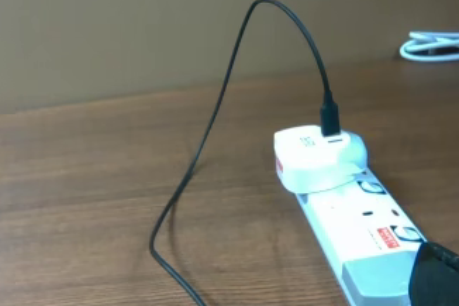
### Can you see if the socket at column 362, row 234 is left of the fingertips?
no

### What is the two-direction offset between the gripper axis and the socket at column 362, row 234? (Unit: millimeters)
Move 115 millimeters to the right and 143 millimeters down.

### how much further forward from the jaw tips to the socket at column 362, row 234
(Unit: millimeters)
Around 171 millimeters to go.

